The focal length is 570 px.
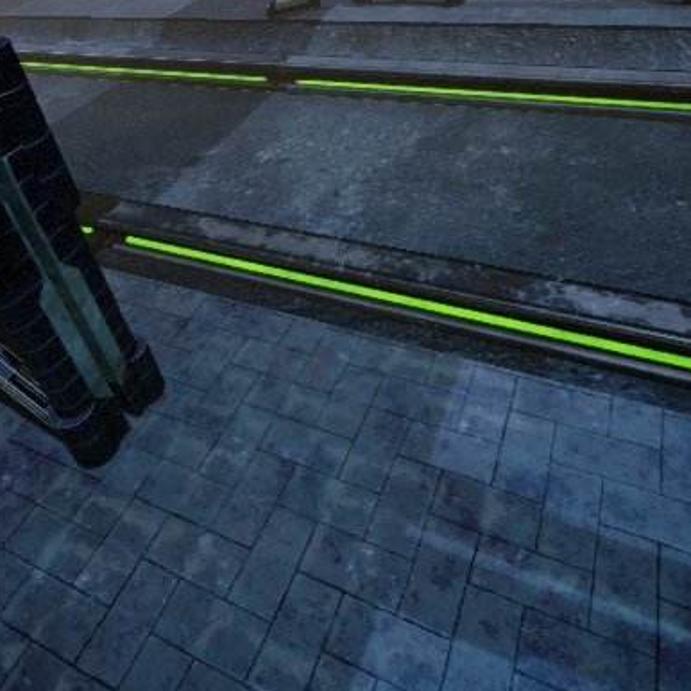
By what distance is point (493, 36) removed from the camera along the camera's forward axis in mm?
12687

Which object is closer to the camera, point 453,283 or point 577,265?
point 453,283

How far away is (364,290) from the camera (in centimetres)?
818

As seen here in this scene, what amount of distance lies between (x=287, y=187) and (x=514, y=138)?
4.59m

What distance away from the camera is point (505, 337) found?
24.5 feet

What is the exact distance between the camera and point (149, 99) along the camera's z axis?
1417cm

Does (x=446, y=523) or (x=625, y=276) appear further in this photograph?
(x=625, y=276)

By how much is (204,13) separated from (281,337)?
13585 mm

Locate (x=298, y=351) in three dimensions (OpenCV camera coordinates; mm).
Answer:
(-539, 29, 6378)

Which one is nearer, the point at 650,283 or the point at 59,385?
the point at 59,385

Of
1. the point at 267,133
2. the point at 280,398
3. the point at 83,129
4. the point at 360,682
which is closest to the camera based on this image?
the point at 360,682

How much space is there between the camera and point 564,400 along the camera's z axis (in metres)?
5.71

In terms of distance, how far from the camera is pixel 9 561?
506 centimetres

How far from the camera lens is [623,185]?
9735 mm

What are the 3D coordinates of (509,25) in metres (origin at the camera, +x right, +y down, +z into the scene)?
(3.75, -7.35, 12.49)

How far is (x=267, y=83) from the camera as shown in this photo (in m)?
13.6

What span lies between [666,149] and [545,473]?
8.01 metres

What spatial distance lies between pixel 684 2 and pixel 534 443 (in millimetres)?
12113

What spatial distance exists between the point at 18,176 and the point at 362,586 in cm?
400

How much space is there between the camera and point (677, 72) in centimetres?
1079

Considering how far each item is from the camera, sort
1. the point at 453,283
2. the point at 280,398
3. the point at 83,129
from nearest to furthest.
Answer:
the point at 280,398
the point at 453,283
the point at 83,129

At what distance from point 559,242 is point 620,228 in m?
1.00

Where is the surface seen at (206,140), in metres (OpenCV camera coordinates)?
(-3.15, -4.67, 12.26)
